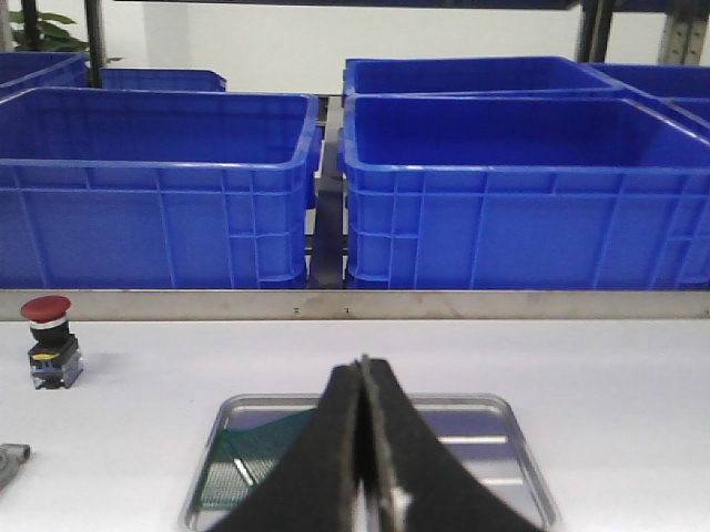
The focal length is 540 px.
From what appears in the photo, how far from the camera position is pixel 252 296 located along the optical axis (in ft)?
1.910

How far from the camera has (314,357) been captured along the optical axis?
1.711 feet

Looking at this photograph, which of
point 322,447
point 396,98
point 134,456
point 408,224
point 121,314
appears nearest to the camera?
point 322,447

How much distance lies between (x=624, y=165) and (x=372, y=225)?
41.8cm

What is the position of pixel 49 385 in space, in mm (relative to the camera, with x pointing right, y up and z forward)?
(-266, -112, 471)

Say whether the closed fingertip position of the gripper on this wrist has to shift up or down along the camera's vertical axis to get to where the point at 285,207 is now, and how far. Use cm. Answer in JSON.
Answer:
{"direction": "up", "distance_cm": 7.9}

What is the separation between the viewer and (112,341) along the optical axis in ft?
1.785

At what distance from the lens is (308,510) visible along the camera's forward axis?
0.216ft

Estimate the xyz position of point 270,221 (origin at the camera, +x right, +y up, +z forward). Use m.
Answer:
(-0.091, 0.034, 0.552)

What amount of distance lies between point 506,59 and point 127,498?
36.95 inches

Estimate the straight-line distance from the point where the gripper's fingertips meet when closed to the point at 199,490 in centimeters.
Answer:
29.6

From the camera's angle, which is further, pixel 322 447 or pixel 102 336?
pixel 102 336

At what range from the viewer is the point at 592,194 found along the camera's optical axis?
0.534 meters

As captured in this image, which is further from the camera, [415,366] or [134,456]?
[415,366]

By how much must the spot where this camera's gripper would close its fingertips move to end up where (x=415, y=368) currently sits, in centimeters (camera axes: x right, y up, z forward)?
(5.1, -7.4, 38.8)

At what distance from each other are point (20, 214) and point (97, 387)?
0.668ft

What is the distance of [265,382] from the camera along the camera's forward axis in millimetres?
483

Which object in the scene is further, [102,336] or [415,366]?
[102,336]

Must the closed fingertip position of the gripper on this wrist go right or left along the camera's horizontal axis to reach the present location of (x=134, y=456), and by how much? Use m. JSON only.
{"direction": "left", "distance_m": 0.163}

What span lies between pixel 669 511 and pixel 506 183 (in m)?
0.300

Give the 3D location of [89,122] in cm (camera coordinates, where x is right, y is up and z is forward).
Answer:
(-38.3, 18.8, 77.8)

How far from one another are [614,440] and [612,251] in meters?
0.221

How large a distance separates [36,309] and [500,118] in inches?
24.35

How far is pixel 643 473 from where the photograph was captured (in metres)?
0.387

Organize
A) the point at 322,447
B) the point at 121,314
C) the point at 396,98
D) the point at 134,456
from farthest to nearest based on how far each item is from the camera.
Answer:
the point at 396,98 → the point at 121,314 → the point at 134,456 → the point at 322,447

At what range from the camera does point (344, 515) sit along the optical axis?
6.4 cm

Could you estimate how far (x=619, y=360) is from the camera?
0.521 m
